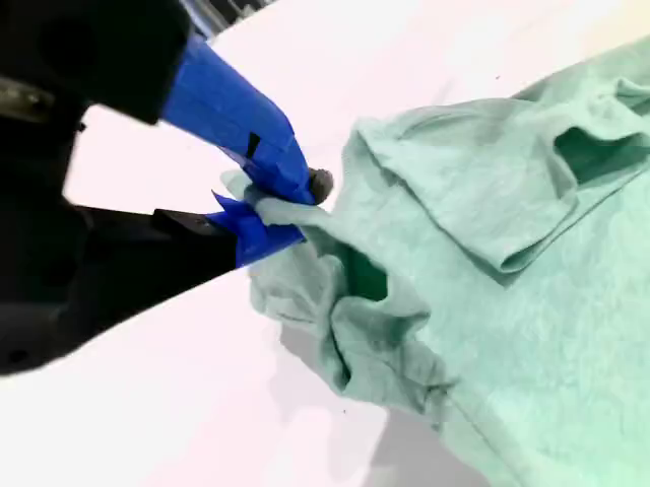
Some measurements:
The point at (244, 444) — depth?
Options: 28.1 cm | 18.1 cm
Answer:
18.1 cm
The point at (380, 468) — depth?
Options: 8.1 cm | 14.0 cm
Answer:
14.0 cm
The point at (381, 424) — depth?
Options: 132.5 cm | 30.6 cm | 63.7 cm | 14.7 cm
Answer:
14.7 cm
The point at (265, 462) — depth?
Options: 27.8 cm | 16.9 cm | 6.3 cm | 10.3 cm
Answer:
16.9 cm
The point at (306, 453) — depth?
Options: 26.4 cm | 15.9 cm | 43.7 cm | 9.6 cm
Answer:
15.9 cm
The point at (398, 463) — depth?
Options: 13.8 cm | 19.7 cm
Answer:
13.8 cm
